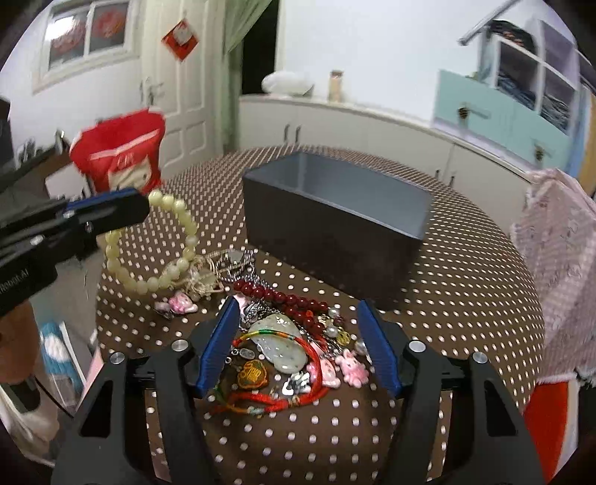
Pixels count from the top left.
Of the spot at pixel (388, 295) and the spot at pixel (291, 78), the shallower in depth is the spot at pixel (388, 295).
Of the spot at pixel (224, 294) and the spot at pixel (241, 85), the shallower in depth is the spot at pixel (224, 294).
Of the spot at pixel (428, 71) and the spot at pixel (374, 322), the shallower in depth is the spot at pixel (374, 322).
